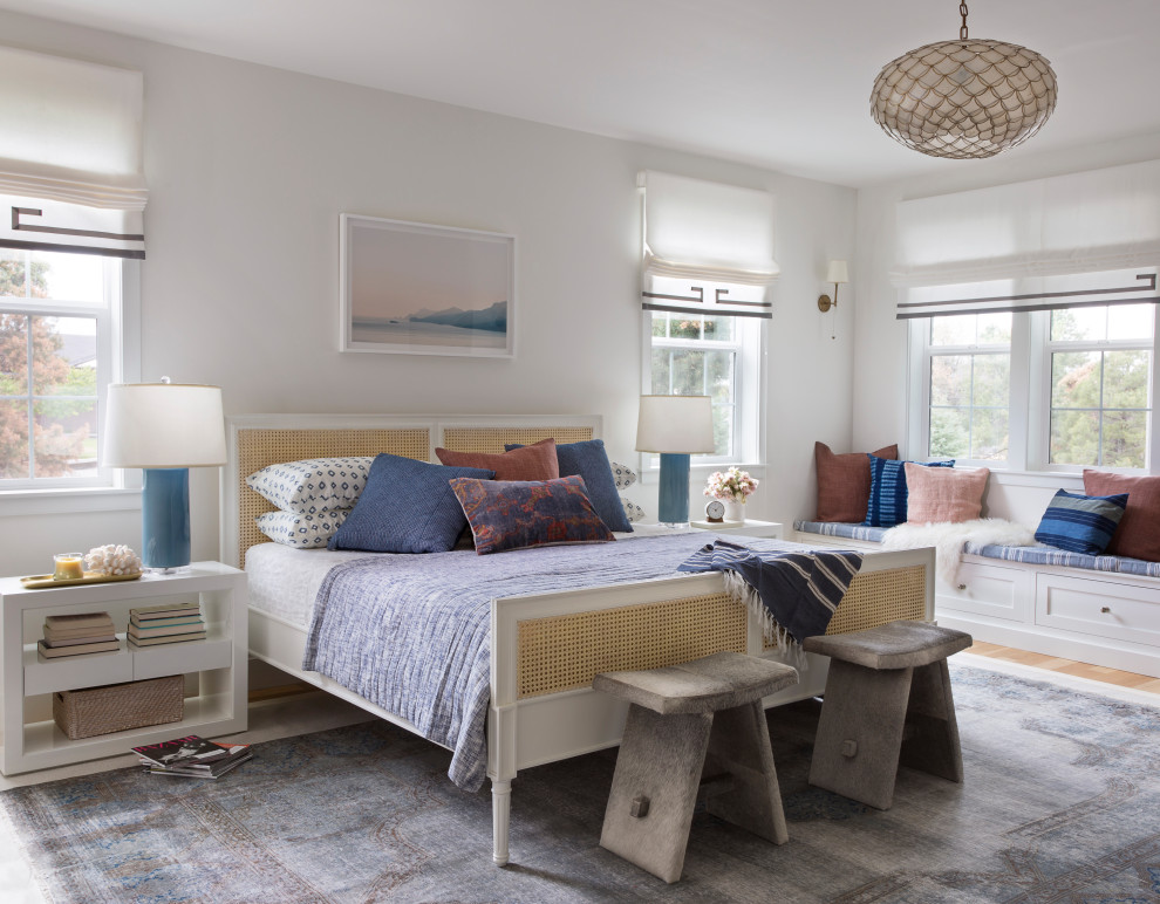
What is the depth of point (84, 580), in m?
3.167
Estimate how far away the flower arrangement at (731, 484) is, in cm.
493.4
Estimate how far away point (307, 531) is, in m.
3.619
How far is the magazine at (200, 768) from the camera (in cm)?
305.3
